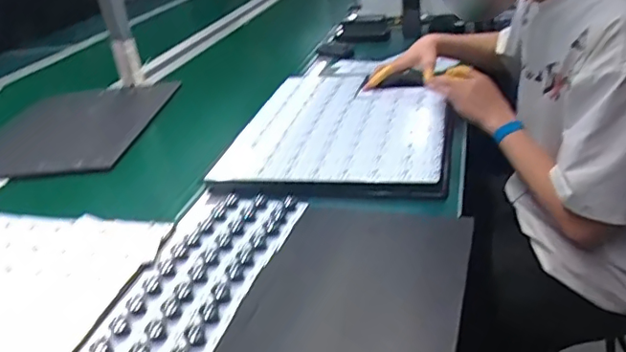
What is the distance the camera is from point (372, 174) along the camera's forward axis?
2.619ft

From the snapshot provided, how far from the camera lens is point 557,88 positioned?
0.775m

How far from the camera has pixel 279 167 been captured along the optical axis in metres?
0.854

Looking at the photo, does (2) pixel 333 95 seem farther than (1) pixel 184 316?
Yes

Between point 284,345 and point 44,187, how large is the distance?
0.615 meters

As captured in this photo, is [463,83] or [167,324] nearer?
[167,324]

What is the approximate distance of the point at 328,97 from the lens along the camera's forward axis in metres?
1.129

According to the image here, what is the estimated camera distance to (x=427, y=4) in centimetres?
134.7

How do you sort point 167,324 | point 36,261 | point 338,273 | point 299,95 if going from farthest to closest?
point 299,95
point 36,261
point 338,273
point 167,324

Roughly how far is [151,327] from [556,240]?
604 mm

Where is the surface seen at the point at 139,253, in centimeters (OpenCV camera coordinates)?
(-22.3, 10.0, 72.2)

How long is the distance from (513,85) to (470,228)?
359 mm

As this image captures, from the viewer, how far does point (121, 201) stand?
1125mm

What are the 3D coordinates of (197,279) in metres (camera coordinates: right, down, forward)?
(-0.133, 0.120, 0.649)

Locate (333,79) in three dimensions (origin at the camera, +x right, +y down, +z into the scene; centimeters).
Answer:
(4.5, -20.8, 121.9)

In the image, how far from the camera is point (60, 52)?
6.592ft

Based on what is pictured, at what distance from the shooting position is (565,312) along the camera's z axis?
88.8 centimetres

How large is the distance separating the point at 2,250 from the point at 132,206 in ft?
1.252

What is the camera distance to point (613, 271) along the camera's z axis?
0.826 meters

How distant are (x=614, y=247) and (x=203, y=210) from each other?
58.7cm

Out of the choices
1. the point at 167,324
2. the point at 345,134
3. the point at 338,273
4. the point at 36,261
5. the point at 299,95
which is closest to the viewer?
the point at 167,324

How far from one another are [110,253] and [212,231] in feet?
0.432

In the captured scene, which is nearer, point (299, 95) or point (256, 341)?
point (256, 341)
